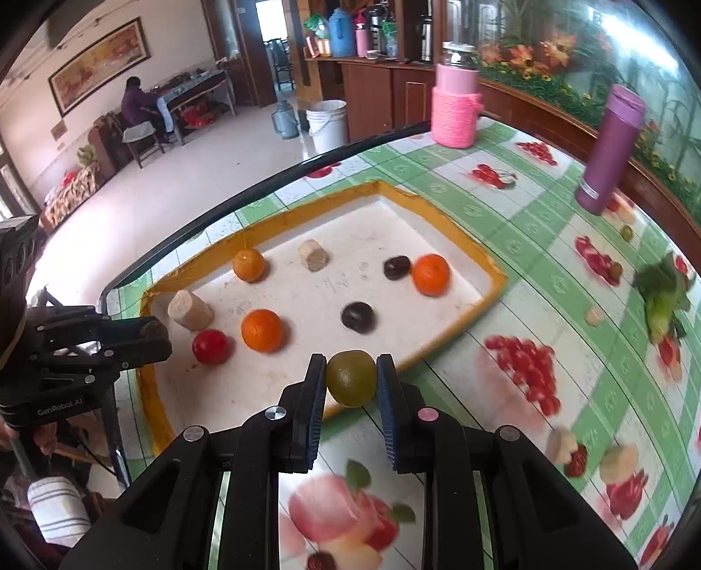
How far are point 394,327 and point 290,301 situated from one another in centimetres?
9.6

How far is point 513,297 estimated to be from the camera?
0.226 m

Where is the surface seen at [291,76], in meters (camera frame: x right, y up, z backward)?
(-0.936, 3.371, -3.362)

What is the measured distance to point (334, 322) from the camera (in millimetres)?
228

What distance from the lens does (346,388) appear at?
0.353 feet

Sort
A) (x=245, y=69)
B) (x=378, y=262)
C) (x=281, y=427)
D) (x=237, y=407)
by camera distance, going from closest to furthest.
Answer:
(x=281, y=427) < (x=237, y=407) < (x=378, y=262) < (x=245, y=69)

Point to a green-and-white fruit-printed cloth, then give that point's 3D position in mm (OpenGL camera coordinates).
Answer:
[517, 218], at (210, 85, -288)

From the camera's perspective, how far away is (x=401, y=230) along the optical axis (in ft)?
0.928

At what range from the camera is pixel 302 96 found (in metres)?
1.913

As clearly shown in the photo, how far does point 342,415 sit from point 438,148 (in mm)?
418

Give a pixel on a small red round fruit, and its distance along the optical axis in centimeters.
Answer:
(211, 345), 19.8 centimeters

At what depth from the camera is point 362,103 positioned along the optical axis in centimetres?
136.7

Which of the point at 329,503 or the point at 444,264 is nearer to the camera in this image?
the point at 329,503

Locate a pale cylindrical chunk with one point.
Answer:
(190, 309)

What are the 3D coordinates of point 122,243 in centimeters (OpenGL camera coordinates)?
(-183.3, 34.9, -160.2)

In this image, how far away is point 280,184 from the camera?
0.354m

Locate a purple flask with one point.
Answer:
(610, 147)

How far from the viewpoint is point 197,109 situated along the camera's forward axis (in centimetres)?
288.9

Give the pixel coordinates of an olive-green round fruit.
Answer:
(351, 384)

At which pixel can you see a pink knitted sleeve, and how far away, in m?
[454, 109], 0.334 m

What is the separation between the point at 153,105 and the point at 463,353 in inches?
158.95

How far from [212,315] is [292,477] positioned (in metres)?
0.164

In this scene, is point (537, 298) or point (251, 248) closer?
point (537, 298)
